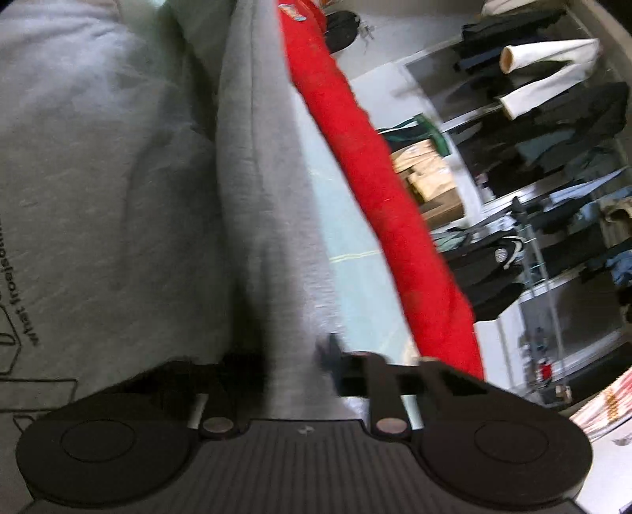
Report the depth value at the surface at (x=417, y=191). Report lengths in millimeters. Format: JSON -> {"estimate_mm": 1745}
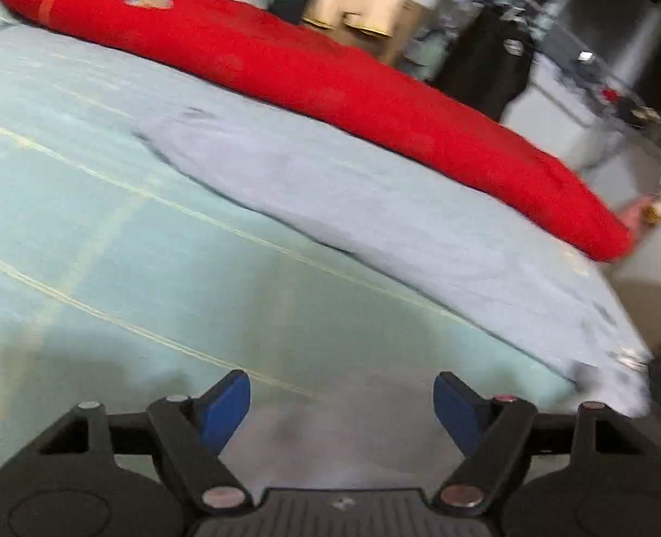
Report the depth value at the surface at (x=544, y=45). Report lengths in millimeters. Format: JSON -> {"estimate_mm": 2085}
